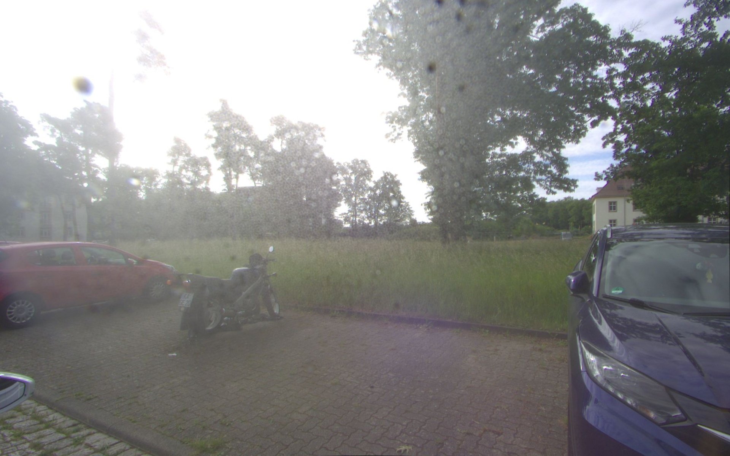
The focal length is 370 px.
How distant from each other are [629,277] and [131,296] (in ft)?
30.5

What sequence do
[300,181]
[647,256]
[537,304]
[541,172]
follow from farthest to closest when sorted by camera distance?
1. [300,181]
2. [541,172]
3. [537,304]
4. [647,256]

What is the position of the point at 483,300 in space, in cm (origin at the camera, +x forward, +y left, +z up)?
(650, -205, -110)

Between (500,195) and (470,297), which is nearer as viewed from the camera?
(470,297)

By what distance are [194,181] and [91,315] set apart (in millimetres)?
71038

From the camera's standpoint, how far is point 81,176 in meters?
72.5

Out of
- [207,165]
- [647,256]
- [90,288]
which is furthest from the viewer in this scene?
[207,165]

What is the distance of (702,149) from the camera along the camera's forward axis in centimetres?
1751

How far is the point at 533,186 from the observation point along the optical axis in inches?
1082

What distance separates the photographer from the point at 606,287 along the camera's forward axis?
2699 millimetres

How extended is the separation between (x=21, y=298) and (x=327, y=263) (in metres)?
5.56

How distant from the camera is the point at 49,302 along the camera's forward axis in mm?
7028

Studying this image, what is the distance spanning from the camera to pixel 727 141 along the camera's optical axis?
1467 cm

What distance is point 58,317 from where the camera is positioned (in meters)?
7.39

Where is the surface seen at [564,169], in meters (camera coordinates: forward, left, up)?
(24.58, -13.07, 4.16)

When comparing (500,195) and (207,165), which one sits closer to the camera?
(500,195)

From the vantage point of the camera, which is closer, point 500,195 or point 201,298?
point 201,298

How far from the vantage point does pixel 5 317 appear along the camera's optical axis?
6.45 metres

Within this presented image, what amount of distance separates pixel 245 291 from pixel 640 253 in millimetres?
5367

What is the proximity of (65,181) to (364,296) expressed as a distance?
86.1 meters

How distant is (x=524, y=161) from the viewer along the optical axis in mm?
26487

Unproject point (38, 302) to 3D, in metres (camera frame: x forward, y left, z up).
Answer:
(6.84, 5.99, -1.19)

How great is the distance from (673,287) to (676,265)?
698mm
